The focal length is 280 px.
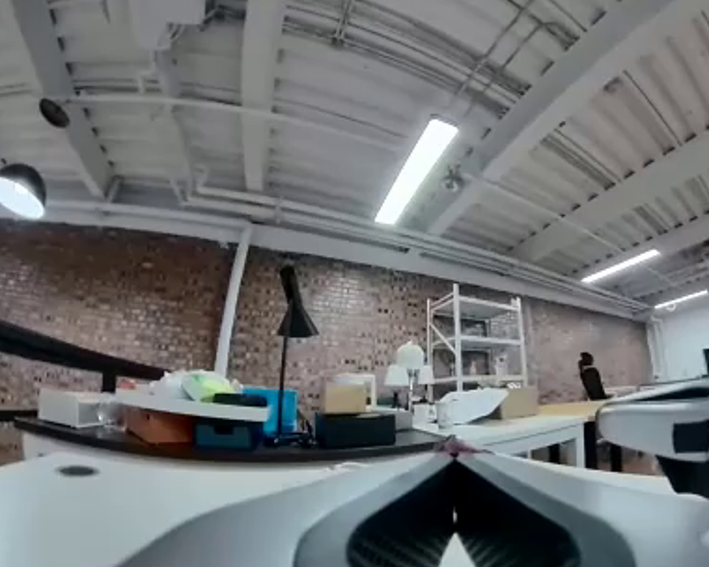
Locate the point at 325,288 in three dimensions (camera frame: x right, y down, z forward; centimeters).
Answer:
(-31.3, 4.8, 315.4)

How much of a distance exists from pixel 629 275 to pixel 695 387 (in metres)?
5.948

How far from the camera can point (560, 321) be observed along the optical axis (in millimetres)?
3965

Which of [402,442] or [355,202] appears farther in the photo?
[355,202]

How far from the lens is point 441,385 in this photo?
2947 millimetres

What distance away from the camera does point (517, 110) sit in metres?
1.799

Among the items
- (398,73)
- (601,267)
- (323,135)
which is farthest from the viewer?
(601,267)

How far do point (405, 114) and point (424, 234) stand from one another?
1.304m

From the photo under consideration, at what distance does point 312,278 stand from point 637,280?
5839 mm

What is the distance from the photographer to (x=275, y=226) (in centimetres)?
327.8

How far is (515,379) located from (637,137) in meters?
2.807

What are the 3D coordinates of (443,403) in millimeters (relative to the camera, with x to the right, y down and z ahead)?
(275, 396, 840)

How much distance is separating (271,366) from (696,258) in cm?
673.8

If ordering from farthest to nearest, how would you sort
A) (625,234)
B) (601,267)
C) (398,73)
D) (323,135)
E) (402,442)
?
(601,267)
(625,234)
(323,135)
(398,73)
(402,442)

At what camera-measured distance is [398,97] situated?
79.96 inches

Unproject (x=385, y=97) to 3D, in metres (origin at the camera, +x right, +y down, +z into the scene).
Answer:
(0.162, -1.444, 2.053)

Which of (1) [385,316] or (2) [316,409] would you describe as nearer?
(2) [316,409]

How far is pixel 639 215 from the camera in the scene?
97.02 inches

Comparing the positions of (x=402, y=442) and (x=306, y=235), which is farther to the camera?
(x=306, y=235)

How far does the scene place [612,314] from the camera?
4228 millimetres

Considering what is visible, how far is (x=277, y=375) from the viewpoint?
8.918 ft

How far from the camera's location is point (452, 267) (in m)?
3.636

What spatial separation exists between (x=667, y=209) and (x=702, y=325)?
314.1 cm
